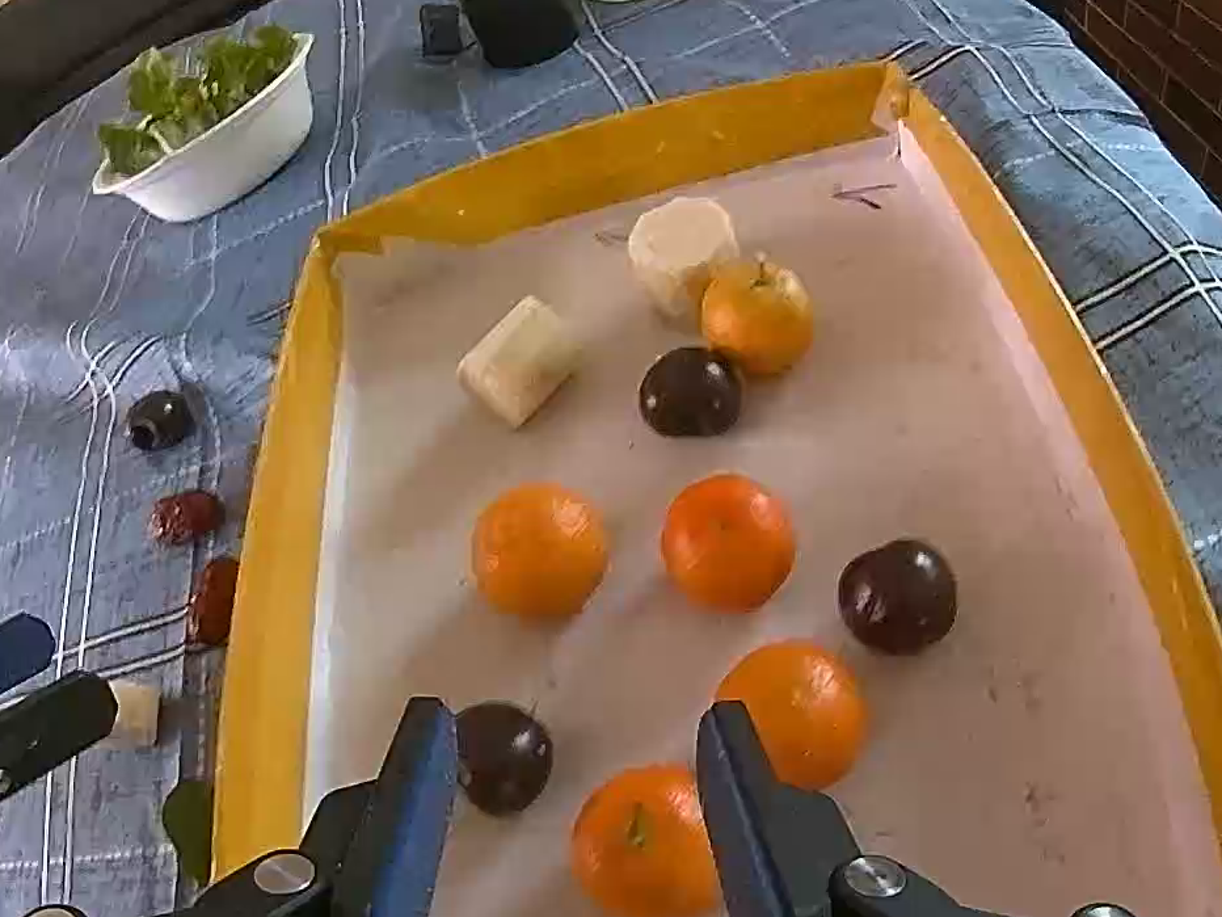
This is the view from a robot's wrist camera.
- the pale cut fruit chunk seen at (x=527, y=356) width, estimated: 36 mm.
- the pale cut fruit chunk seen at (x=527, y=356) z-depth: 244 mm.
